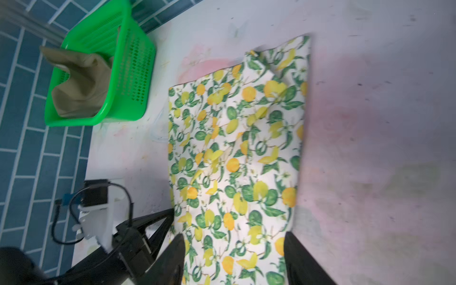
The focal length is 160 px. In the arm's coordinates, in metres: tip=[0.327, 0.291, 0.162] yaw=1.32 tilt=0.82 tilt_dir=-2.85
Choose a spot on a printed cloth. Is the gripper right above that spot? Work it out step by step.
Printed cloth: at (234, 148)
Where the gripper would land: (282, 208)
Offset right in the picture ≈ -0.072 m
Offset up in the picture ≈ 0.085 m
Picture right, in the arm's axes = (cos(yaw), sin(yaw)) = (cos(1.32), sin(1.32)) = (0.248, 0.969)
Picture up, in the arm's axes = (-sin(yaw), cos(yaw)) = (-0.969, 0.248)
Move = offset right × picture right + offset up × picture up = -0.072 × (0.248, 0.969) + 0.085 × (-0.969, 0.248) = (-0.100, -0.049) m
New position = tip + move = (0.327, 0.291) + (-0.100, -0.049) = (0.227, 0.242) m
Length of the move = √((-0.100)² + (-0.049)²) = 0.111 m
Lined up (within 0.02 m)? 0.111 ≥ 0.02, so no
